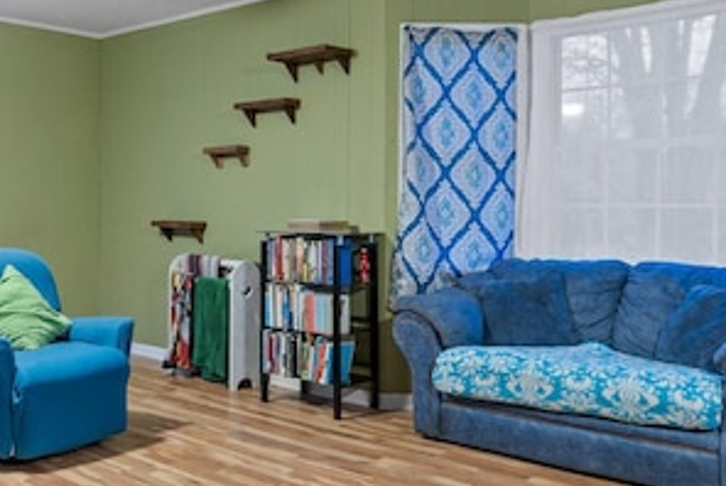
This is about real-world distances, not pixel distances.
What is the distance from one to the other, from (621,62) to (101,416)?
3329 mm

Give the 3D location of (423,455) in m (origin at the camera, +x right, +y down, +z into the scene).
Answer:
(0.26, 0.99, 4.04)

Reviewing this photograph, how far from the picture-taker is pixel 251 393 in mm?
5205

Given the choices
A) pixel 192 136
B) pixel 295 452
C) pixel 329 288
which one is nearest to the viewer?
pixel 295 452

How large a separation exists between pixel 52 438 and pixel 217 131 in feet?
9.24

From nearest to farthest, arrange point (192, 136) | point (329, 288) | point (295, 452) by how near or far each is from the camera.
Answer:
point (295, 452)
point (329, 288)
point (192, 136)

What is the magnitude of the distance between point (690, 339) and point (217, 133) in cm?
331

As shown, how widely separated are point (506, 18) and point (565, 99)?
594mm

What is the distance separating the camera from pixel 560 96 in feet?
16.4

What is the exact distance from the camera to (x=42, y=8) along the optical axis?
5.59m

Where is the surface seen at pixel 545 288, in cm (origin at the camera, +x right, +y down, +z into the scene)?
(92, 23, 456)

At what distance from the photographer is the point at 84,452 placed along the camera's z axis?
3786 millimetres

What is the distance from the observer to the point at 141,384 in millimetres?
5291

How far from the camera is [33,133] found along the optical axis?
6.03 meters

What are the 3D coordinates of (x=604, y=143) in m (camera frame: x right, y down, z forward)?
(1.29, -0.56, 4.85)

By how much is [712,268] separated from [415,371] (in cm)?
152

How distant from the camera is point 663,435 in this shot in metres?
3.65

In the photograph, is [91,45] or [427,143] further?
[91,45]

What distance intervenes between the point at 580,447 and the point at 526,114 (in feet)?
6.75

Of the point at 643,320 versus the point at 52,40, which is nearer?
the point at 643,320

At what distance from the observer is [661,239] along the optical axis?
4.70 metres

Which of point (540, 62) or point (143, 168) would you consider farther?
point (143, 168)

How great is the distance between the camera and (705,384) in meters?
3.59
